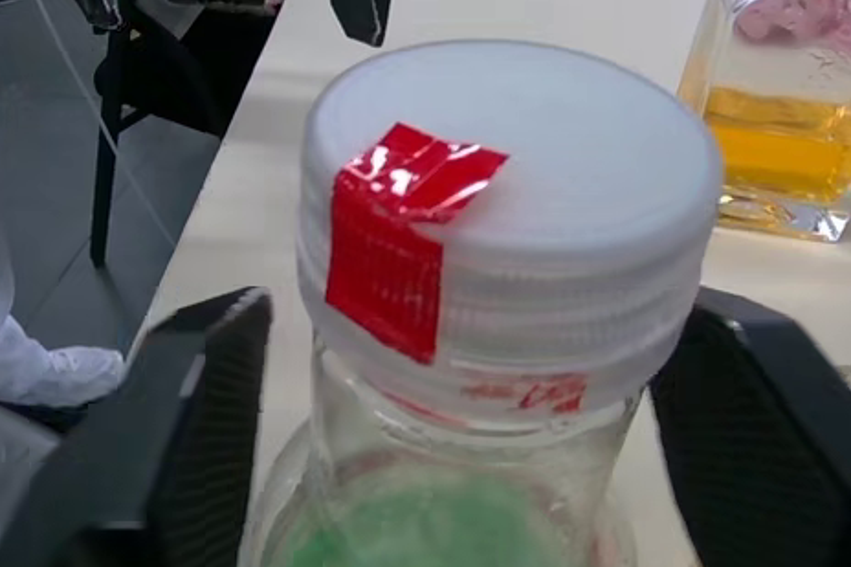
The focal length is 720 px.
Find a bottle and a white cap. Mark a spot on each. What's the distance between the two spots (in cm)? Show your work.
Bottle: pixel (815, 50), depth ≈ 32.3 cm
White cap: pixel (571, 261), depth ≈ 6.0 cm
Difference across the image ≈ 20.1 cm
Depth difference = 32.3 − 6.0 = 26.3 cm
Distance = √(difference across the image² + depth difference²) = √(20.1² + 26.3²) = 33.1 cm
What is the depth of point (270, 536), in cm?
11.6
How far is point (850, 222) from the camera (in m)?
0.39
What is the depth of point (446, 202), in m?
0.06
